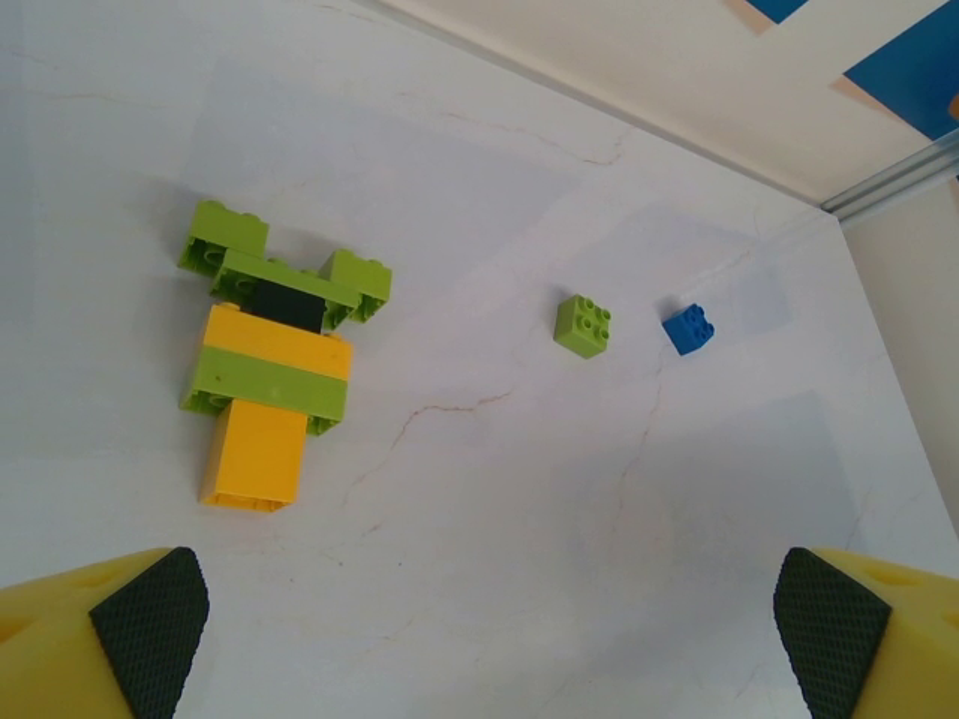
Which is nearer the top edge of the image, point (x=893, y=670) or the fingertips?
the fingertips
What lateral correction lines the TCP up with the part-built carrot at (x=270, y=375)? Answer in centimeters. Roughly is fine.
9 cm to the left
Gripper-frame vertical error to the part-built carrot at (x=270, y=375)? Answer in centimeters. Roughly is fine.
4 cm down
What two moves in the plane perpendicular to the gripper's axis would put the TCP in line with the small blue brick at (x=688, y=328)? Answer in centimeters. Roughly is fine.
16 cm to the right / 11 cm down
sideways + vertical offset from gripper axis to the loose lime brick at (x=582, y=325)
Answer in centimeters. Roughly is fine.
6 cm to the right / 8 cm down
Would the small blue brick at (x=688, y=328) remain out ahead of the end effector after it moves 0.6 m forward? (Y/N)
N
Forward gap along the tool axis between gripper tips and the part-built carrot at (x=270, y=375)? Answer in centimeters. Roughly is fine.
15 cm
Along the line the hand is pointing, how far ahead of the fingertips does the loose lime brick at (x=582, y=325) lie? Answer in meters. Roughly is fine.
0.29 m
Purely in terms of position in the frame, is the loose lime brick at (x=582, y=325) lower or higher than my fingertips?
higher
